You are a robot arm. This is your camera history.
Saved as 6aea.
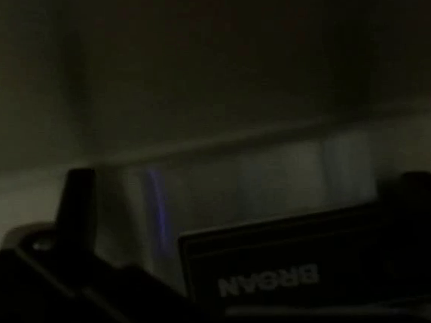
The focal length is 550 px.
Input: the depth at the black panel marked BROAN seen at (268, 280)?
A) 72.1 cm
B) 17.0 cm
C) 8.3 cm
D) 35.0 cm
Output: B
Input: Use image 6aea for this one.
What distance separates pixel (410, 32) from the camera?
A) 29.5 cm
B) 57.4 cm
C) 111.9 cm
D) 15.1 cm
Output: D
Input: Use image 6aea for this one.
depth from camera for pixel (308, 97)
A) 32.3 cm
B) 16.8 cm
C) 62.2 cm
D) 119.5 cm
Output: B
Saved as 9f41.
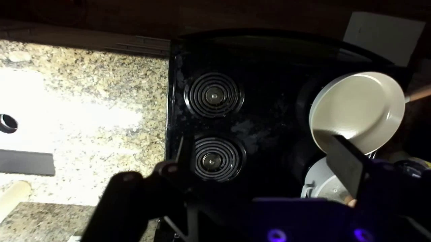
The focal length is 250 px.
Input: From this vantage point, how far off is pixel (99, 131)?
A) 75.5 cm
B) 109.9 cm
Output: A
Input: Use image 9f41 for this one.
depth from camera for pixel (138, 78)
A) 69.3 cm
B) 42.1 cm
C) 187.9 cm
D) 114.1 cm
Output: A
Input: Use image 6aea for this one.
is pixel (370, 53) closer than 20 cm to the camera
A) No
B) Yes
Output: B
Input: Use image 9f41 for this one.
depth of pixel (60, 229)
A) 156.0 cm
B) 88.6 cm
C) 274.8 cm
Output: B
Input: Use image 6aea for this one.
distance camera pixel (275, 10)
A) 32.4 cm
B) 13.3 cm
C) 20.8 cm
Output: B
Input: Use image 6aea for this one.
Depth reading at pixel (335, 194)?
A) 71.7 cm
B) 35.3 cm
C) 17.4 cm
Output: C
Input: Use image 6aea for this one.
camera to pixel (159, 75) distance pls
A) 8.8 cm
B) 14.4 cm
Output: B
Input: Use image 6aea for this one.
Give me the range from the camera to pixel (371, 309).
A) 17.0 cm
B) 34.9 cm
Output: A
